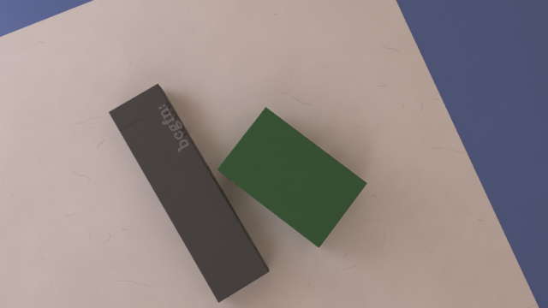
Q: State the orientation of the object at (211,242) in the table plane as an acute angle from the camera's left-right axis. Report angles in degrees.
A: 59
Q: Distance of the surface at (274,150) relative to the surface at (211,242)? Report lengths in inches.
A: 3.2
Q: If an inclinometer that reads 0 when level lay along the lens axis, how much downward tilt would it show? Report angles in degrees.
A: 83
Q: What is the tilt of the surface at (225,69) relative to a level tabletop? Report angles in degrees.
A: 0
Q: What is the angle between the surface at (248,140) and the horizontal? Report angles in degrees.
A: 0
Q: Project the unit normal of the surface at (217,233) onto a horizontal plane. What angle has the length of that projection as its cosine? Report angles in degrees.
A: 90
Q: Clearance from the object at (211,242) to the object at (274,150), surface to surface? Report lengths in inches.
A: 0.2
